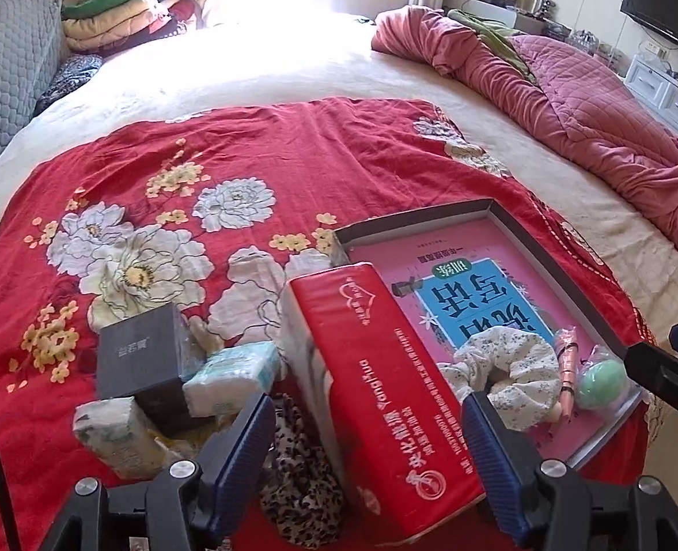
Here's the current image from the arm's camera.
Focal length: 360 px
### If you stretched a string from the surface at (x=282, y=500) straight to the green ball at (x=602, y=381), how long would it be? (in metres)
0.288 m

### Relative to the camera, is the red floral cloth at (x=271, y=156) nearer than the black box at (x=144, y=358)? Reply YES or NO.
NO

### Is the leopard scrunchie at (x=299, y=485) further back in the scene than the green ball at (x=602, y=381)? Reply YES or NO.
NO

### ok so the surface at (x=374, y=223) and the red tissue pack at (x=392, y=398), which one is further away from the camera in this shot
The surface at (x=374, y=223)

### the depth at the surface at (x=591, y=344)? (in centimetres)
31.3 cm

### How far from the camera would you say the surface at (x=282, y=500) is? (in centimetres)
19.3 cm

